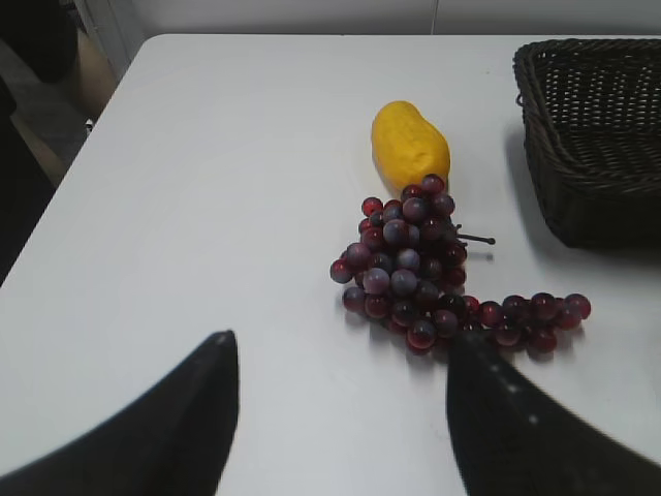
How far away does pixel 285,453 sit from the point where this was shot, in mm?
312 millimetres

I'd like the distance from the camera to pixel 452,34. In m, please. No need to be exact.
0.67 metres

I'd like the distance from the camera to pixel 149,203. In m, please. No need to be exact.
0.46 metres

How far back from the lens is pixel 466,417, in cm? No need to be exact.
12 centimetres

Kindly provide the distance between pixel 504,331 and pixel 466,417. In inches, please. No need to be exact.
9 inches

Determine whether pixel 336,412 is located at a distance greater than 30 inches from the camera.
no

